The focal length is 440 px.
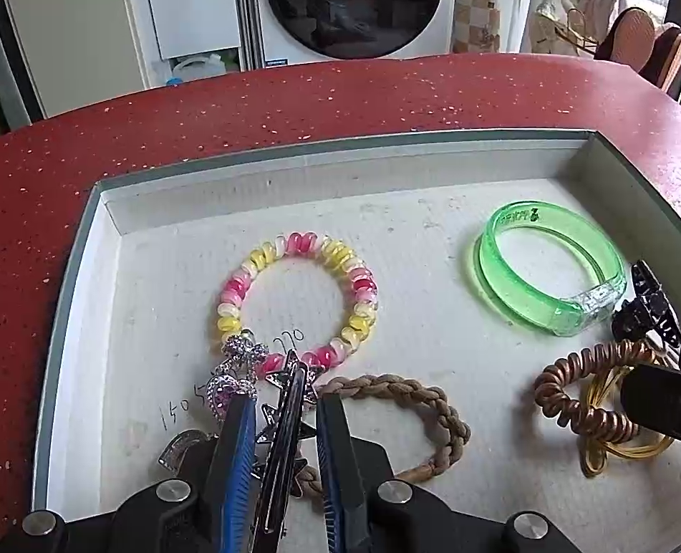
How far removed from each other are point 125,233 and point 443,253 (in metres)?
0.160

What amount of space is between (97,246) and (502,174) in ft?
0.724

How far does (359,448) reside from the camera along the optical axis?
9.7 cm

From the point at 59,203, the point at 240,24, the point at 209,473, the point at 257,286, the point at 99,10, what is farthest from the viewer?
the point at 240,24

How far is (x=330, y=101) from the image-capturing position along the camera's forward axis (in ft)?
1.039

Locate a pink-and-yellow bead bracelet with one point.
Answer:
(300, 299)

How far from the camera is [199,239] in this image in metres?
0.209

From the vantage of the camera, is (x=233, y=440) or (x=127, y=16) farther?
(x=127, y=16)

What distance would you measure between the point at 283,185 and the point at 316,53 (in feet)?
3.622

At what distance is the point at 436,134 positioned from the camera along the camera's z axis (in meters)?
0.218

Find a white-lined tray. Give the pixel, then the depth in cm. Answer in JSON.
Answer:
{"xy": [66, 305], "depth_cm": 14.3}

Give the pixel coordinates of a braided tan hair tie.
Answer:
(426, 425)

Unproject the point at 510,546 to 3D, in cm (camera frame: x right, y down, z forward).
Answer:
(3.2, 4.8, 6.5)

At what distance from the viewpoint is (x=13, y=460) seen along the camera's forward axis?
0.131m

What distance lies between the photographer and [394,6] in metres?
1.083

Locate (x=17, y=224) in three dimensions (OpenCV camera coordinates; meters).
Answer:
(-0.205, -0.036, 0.227)

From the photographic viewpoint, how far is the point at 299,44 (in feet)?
3.656

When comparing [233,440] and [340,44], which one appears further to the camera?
[340,44]

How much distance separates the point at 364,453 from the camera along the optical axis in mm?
95

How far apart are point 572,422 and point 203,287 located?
0.524 feet
